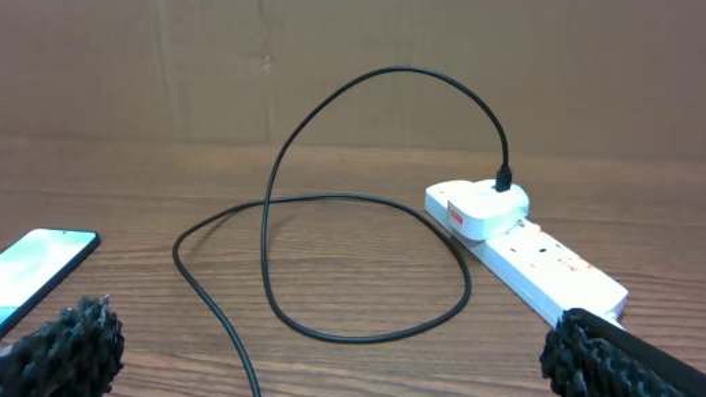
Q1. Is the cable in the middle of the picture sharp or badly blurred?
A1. Fairly sharp

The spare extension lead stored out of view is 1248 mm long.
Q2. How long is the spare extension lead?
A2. 1248 mm

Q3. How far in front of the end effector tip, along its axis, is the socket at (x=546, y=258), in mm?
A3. 231 millimetres in the pointing direction.

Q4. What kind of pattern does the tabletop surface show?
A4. The tabletop shows a brown wood-grain pattern.

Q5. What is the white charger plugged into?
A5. The white charger is plugged into a white power strip.

